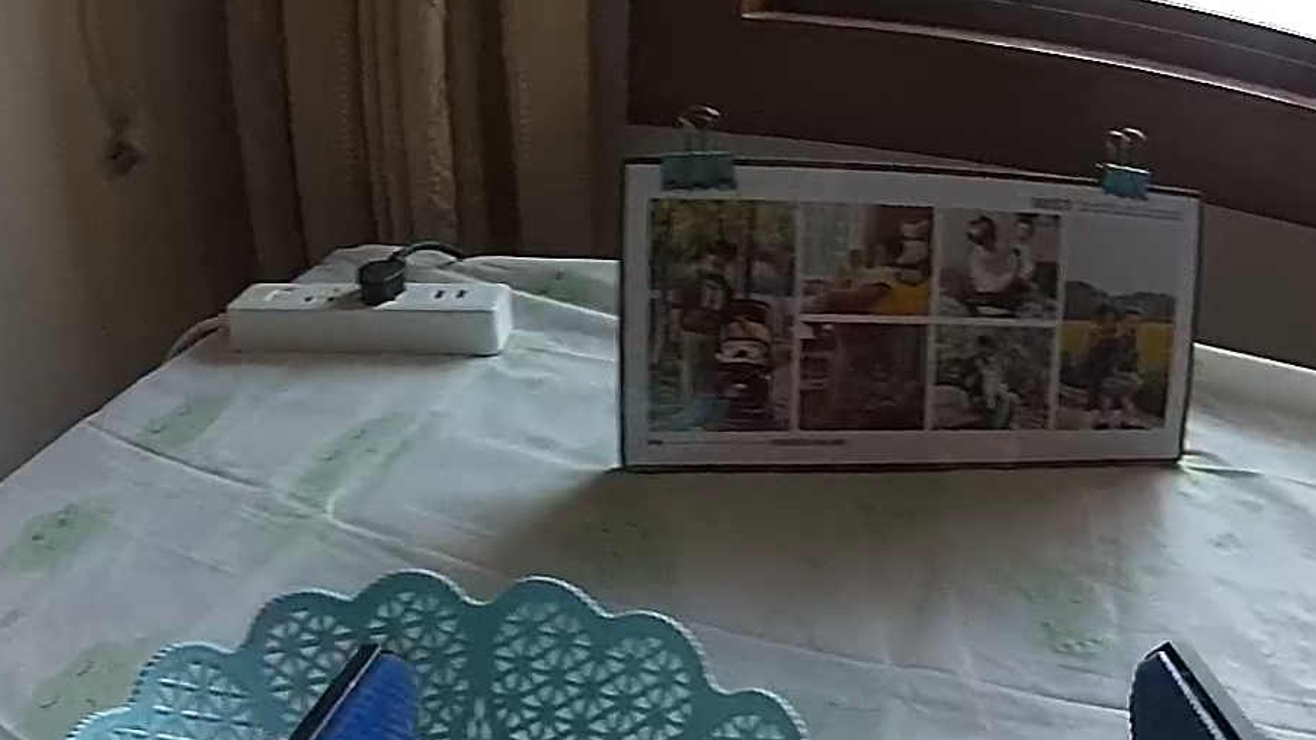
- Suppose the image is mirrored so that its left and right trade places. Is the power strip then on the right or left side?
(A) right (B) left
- (A)
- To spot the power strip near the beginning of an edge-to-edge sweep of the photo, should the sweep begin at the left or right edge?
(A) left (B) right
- (A)
